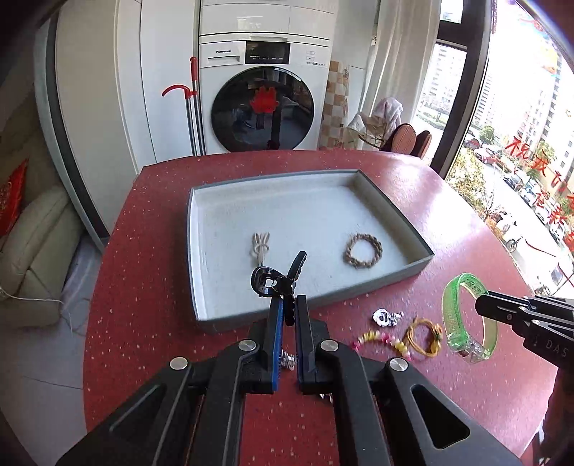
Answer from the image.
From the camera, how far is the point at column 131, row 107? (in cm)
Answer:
About 53.8 cm.
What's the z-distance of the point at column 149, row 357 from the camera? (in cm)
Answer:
About 17.3 cm.
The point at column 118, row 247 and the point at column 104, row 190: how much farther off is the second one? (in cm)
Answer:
About 37.2 cm.
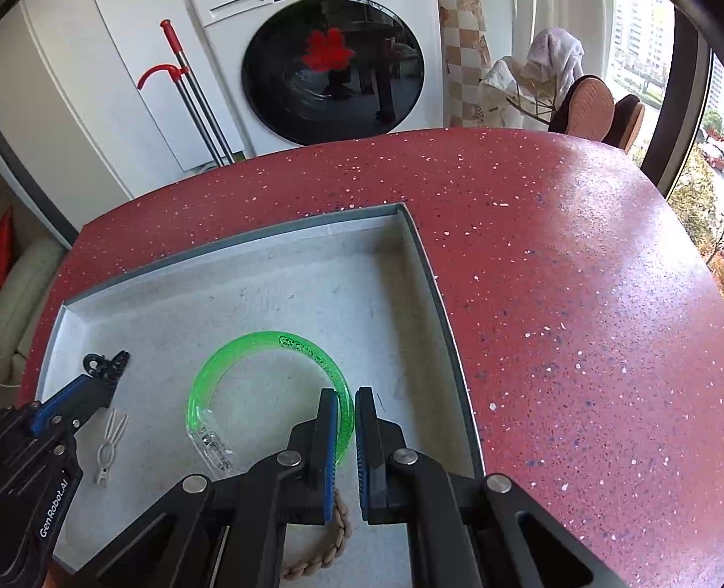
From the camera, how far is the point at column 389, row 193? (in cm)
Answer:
About 22.5 cm.
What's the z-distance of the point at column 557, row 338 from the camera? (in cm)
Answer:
About 14.7 cm.
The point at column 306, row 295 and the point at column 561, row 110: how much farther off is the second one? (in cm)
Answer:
About 24.9 cm.
